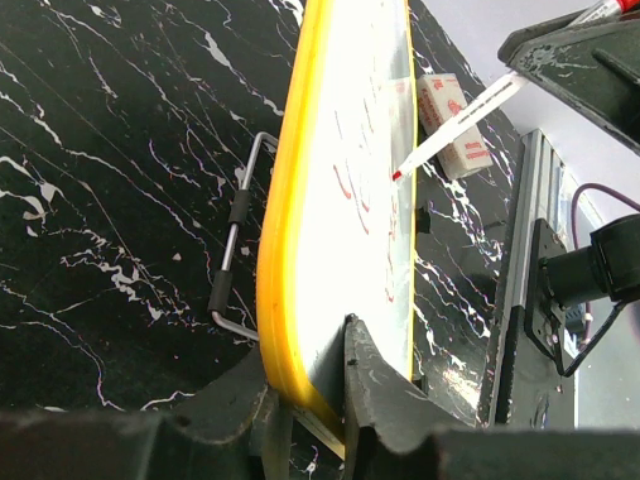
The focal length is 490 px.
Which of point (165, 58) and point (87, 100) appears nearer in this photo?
point (87, 100)

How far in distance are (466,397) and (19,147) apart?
37.7cm

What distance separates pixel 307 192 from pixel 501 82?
0.18 meters

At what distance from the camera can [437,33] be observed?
658 mm

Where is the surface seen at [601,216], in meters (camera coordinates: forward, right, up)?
(0.870, 0.499, 0.041)

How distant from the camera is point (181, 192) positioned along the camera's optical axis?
30.1 cm

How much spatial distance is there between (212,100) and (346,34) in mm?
223

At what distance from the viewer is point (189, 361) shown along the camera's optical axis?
10.44 inches

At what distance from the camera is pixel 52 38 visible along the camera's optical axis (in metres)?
0.28

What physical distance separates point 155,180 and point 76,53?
0.08 meters

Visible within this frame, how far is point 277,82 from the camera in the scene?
1.313 ft

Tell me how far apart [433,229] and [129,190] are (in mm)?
298

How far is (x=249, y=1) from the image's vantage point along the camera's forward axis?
16.27 inches

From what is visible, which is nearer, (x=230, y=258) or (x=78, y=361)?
(x=78, y=361)

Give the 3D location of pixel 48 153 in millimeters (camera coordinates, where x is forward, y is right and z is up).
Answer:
(255, -140, 44)

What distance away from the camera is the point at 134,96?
30.3cm

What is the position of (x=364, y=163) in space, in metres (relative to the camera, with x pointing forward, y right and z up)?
(0.174, 0.015, 0.026)

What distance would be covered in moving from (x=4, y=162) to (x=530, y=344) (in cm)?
49.1

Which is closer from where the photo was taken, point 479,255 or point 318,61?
point 318,61

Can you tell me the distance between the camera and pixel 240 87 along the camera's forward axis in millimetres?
369

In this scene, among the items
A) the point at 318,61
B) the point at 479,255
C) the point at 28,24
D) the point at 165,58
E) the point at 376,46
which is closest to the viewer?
the point at 318,61

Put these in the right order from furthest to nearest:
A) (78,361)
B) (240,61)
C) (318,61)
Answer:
(240,61)
(78,361)
(318,61)

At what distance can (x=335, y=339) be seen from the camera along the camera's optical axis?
0.12 meters
